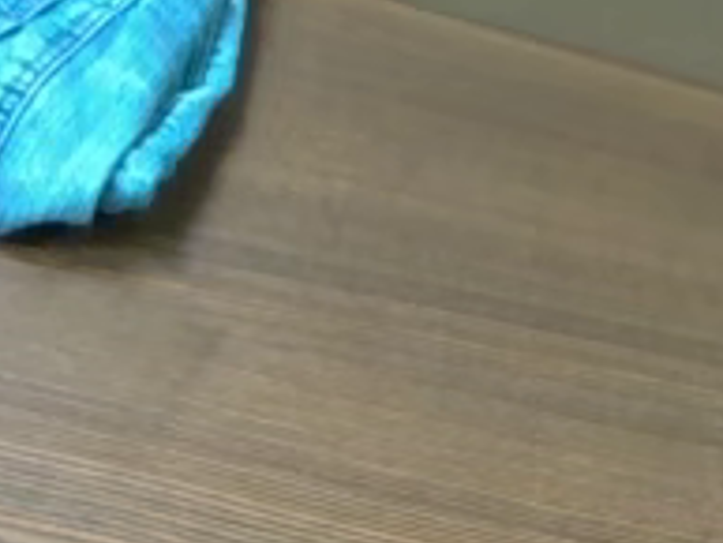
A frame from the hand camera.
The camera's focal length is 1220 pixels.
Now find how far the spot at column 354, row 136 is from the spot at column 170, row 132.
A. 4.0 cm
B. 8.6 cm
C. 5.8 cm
B
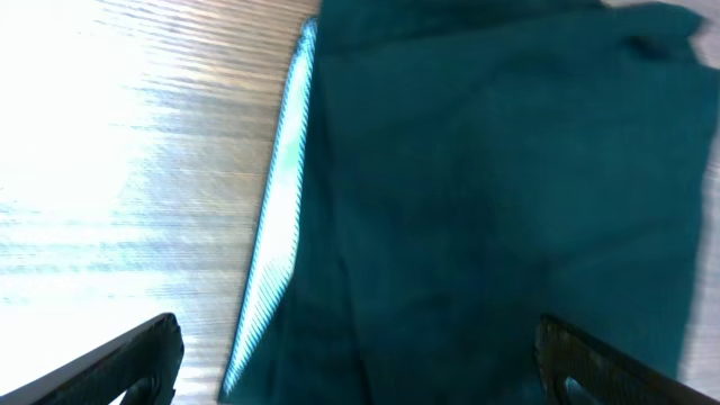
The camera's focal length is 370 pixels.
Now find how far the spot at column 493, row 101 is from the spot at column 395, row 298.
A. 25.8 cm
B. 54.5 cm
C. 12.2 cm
C
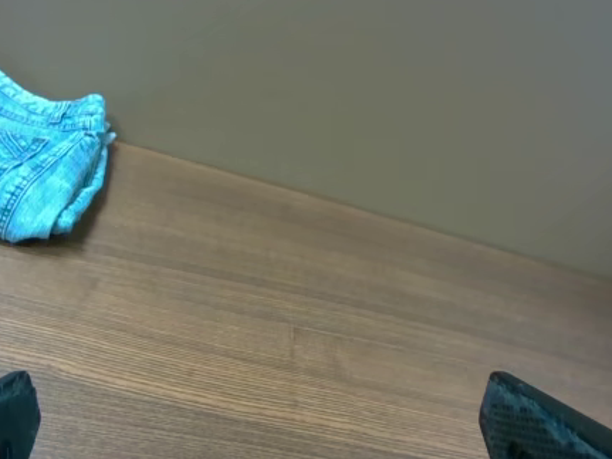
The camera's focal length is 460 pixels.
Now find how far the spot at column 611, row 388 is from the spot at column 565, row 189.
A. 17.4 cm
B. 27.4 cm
B
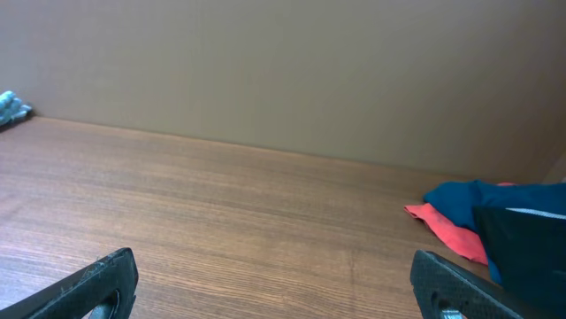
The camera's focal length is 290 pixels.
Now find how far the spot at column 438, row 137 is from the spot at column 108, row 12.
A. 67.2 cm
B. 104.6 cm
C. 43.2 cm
A
